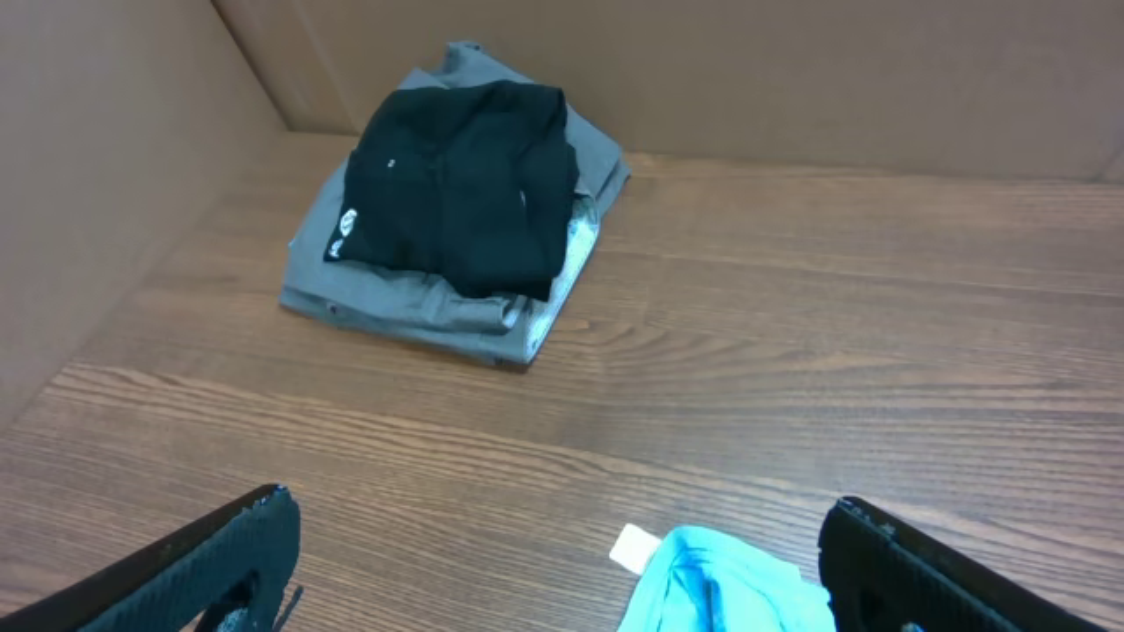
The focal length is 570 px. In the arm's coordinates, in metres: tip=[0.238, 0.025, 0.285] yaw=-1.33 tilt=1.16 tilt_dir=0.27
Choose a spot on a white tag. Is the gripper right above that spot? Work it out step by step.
White tag: at (636, 548)
Where the gripper would land: below the picture
Error right in the picture ≈ 0.030 m
Error up in the picture ≈ 0.090 m
Picture right, in the arm's axes = (cos(yaw), sin(yaw)) = (cos(-1.33), sin(-1.33)) = (0.238, -0.971)
Picture up, in the arm's axes = (-sin(yaw), cos(yaw)) = (0.971, 0.238)
Move = error right × picture right + error up × picture up = 0.030 × (0.238, -0.971) + 0.090 × (0.971, 0.238) = (0.095, -0.008) m
Target = tip + move = (0.238, 0.025) + (0.095, -0.008) = (0.333, 0.017) m
Distance to move = √(0.095² + (-0.008)²) = 0.095 m
Lined up (within 0.02 m)? 0.095 ≥ 0.02, so no
